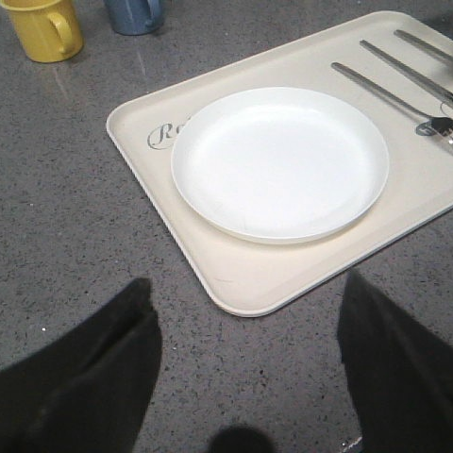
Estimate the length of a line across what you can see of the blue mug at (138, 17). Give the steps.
Actual size ≈ 6.5 cm
Opposite edges: (109, 17), (163, 17)
Size in pixels = 163 − 109 = 54 px
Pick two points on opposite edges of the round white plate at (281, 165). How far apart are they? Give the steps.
Actual size ≈ 18.0 cm
Opposite edges: (172, 165), (388, 165)
Size in pixels = 388 − 172 = 216 px
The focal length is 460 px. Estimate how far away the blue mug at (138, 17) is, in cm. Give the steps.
Distance from the camera = focal length × actual size / size in pixels = 460 × 6.5 / 54 = 55.4 cm
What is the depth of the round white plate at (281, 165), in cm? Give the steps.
Distance from the camera = focal length × actual size / size in pixels = 460 × 18.0 / 216 = 38.3 cm
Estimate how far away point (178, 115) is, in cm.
45.4
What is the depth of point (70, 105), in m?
0.475
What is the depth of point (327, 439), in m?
0.264
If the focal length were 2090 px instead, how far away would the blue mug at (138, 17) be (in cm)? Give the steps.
Distance from the camera = focal length × actual size / size in pixels = 2090 × 6.5 / 54 = 251.6 cm
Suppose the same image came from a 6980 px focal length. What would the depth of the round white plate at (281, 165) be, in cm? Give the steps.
Distance from the camera = focal length × actual size / size in pixels = 6980 × 18.0 / 216 = 581.7 cm
